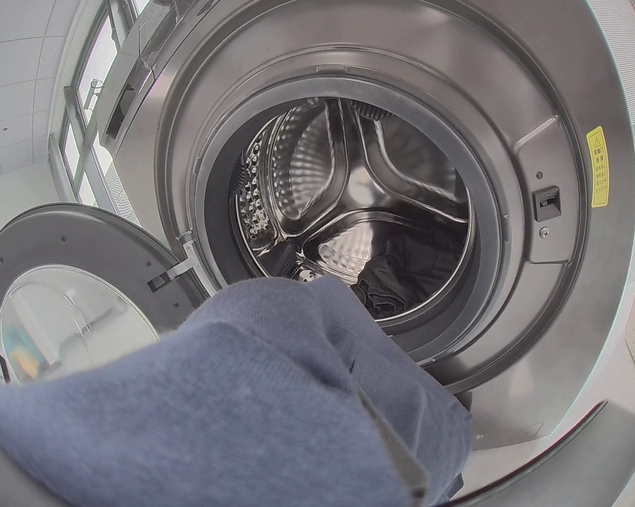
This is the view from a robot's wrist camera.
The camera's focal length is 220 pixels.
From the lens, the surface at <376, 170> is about 16.0 inches away.
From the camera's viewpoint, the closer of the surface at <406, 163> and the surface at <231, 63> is the surface at <231, 63>.
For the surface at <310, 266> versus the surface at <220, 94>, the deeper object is the surface at <310, 266>.
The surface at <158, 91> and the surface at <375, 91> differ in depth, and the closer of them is the surface at <375, 91>.
